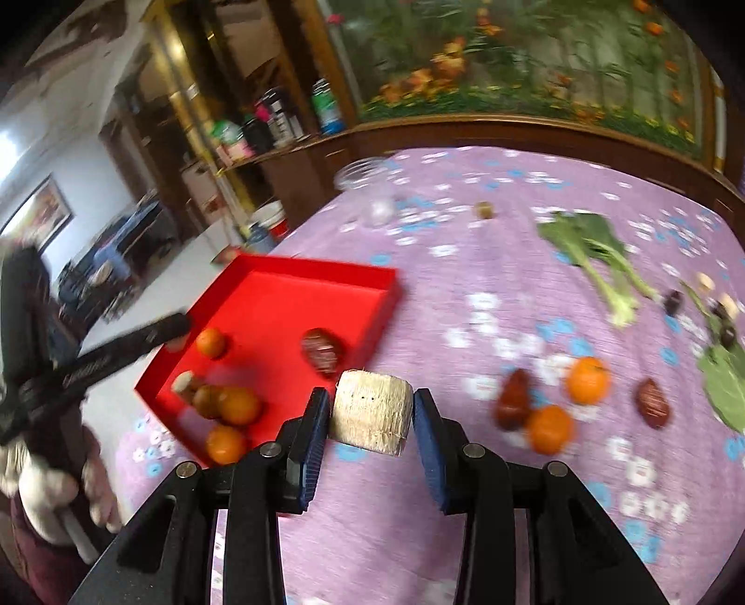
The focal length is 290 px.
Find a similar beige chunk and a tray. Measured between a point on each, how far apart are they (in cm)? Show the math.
Similar beige chunk: at (373, 412), depth ≈ 10.7 cm
Tray: at (326, 275), depth ≈ 31.8 cm
Difference in the image plane ≈ 10.0 cm
Depth difference = 31.8 - 10.7 = 21.1 cm
Straight-line distance = sqrt(difference in the image plane^2 + depth difference^2) = sqrt(10.0^2 + 21.1^2) = 23.3 cm
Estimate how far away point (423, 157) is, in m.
0.548
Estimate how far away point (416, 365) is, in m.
0.234
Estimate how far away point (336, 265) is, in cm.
29.9
